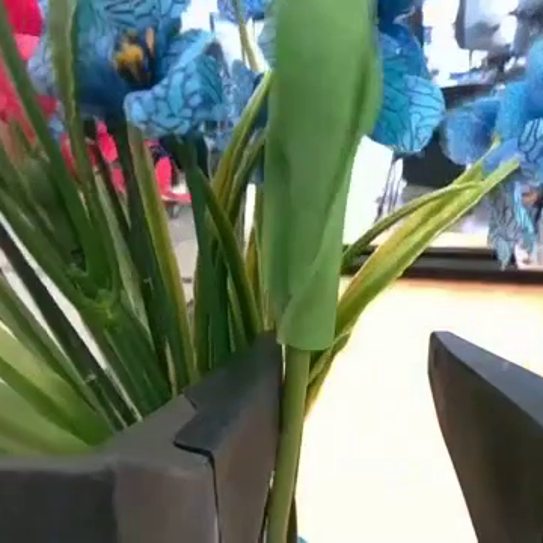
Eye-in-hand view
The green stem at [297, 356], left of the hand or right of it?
Relative to my fingers, the green stem at [297, 356] is on my left.
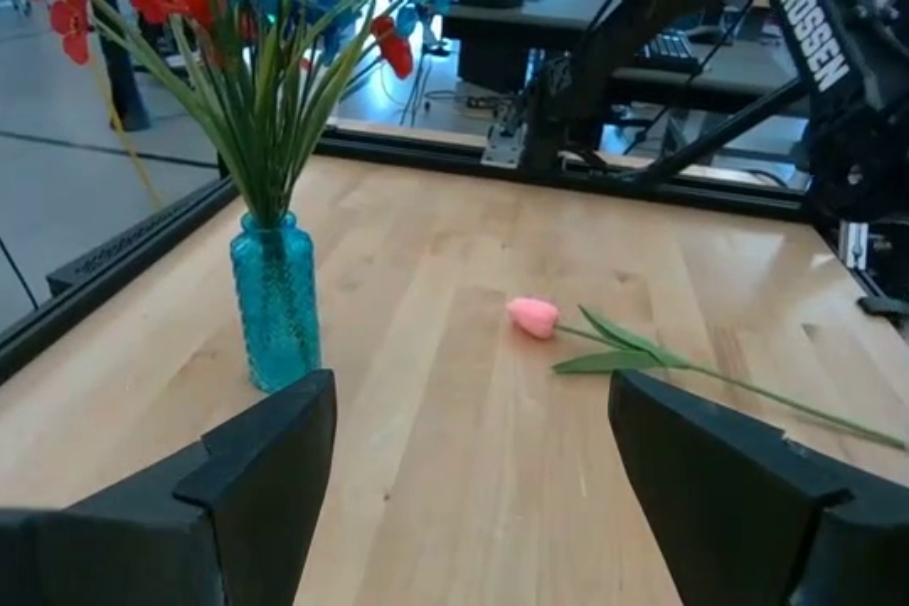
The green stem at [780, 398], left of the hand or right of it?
Relative to my fingers, the green stem at [780, 398] is on my right.
